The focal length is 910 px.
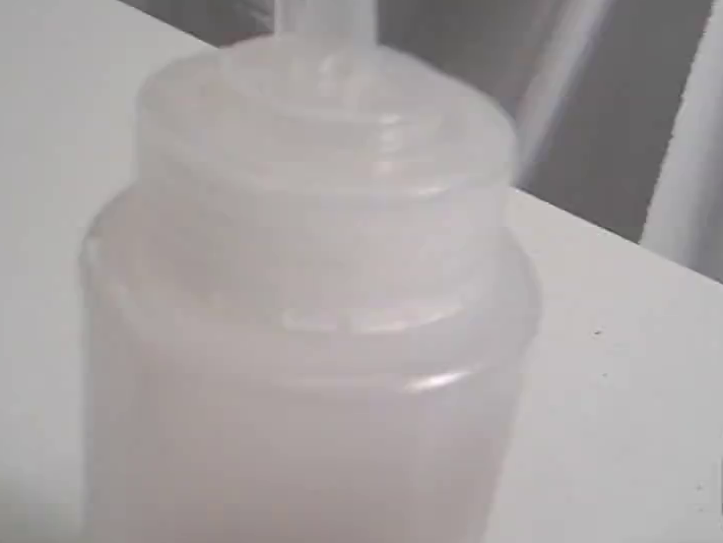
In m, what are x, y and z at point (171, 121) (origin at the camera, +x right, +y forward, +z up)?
(-0.114, 0.541, 0.090)

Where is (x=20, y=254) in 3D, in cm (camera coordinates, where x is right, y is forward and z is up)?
(-14.6, 38.7, 0.7)

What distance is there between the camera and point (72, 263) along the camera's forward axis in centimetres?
38.9

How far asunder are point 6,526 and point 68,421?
0.158 feet

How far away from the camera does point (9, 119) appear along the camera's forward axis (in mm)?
502

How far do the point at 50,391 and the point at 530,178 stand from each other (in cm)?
97.2

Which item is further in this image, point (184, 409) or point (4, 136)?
point (4, 136)

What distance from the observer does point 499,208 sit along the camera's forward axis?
0.524 m

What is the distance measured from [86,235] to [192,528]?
0.587 ft

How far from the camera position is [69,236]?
0.407m

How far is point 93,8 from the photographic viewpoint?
0.697 m

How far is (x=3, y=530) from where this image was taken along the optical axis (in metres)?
0.263

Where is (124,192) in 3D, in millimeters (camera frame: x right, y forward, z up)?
(-119, 453, 40)

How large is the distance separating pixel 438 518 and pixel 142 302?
0.152m

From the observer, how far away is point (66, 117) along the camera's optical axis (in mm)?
516

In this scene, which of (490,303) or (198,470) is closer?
(198,470)

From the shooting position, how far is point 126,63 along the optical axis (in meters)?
0.612

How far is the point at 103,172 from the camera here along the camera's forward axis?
0.468m

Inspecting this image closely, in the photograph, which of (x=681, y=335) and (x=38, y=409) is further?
(x=681, y=335)

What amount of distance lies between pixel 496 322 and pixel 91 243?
0.186 metres

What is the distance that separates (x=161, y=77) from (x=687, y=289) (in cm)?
35.4
